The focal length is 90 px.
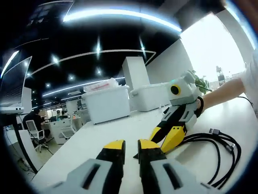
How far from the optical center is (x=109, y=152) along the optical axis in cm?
6.8

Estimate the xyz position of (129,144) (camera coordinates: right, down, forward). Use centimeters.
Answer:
(-0.9, 14.7, 24.3)

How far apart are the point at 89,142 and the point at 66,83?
17.792ft

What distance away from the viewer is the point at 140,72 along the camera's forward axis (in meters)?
3.157

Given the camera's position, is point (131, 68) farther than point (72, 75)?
No

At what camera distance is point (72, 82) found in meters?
4.210

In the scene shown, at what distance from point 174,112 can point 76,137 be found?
0.490 metres

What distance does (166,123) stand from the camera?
0.176 metres

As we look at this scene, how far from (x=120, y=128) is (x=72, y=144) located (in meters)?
0.273

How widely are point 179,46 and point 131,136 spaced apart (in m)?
3.233

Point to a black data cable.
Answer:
(218, 154)

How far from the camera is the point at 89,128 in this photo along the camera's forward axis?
559mm

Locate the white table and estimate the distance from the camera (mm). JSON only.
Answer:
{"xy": [100, 133], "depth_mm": 405}

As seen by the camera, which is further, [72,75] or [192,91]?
[72,75]

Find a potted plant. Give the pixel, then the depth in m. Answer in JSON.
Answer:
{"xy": [199, 83], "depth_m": 0.725}

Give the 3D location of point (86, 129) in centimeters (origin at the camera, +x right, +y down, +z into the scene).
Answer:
(-33.6, 22.9, 53.3)

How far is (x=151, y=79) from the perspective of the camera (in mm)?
4384

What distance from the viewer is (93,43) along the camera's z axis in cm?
216.3

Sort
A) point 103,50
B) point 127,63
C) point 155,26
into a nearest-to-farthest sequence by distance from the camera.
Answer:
point 155,26
point 103,50
point 127,63

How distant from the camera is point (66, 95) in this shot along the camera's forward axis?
5001 mm
